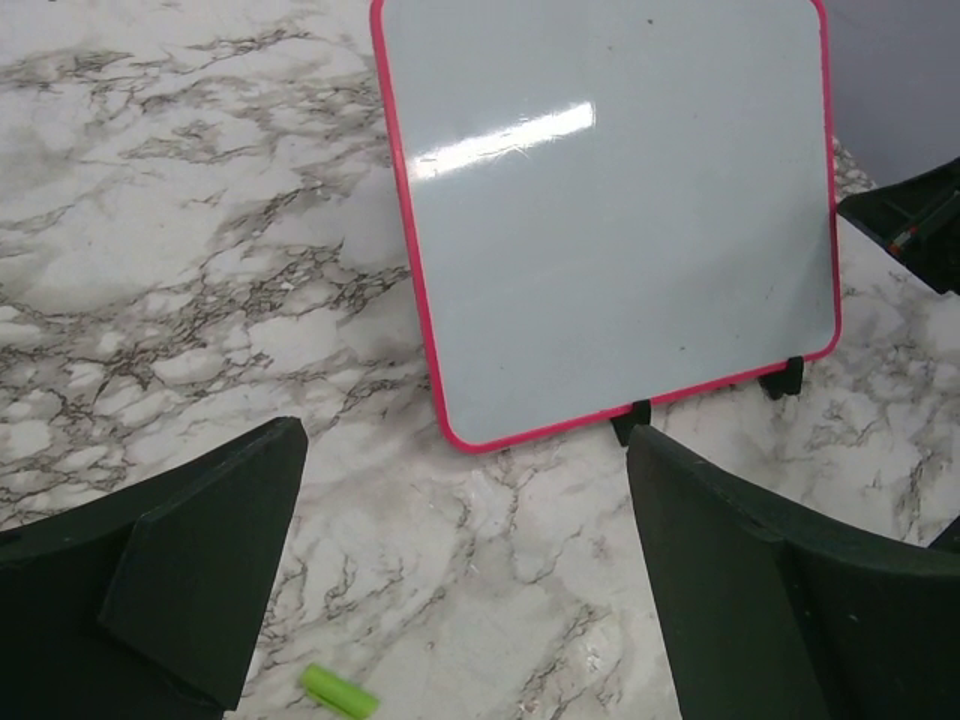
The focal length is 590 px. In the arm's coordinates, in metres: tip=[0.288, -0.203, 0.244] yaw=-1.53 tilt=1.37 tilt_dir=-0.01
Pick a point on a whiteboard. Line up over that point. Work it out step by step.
Whiteboard: at (615, 164)
Spot straight below the gripper: (367, 575)
Offset right in the image ≈ 0.121 m
Offset up in the image ≈ 0.236 m
Image right, in the arm's axes = (cos(yaw), sin(yaw)) = (cos(-1.53), sin(-1.53)) = (0.041, -0.999)
Image up, in the arm's axes = (-sin(yaw), cos(yaw)) = (0.999, 0.041)
Move = offset right × image right + offset up × image up = 0.121 × (0.041, -0.999) + 0.236 × (0.999, 0.041) = (0.241, -0.111) m
Goal = tip + move = (0.288, -0.203) + (0.241, -0.111) = (0.529, -0.314) m
Distance to move = √(0.241² + (-0.111)²) = 0.265 m
Lined up before moving (within 0.02 m)? 0.265 ≥ 0.02, so no
